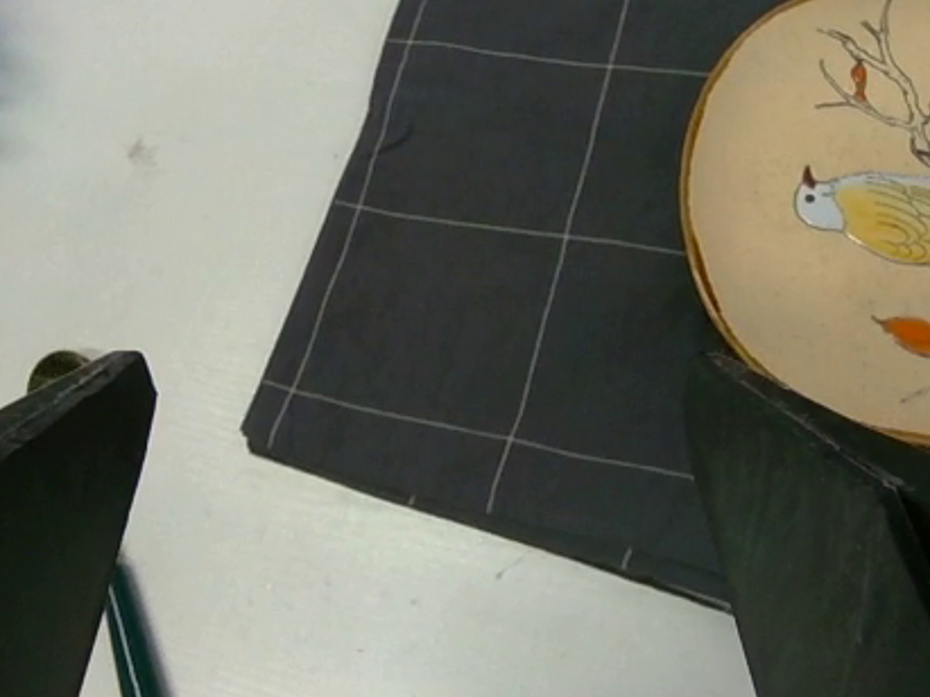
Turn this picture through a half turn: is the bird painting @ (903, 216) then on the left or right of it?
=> left
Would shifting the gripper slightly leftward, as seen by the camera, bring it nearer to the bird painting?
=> no
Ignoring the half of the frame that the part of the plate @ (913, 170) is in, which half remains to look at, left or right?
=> left
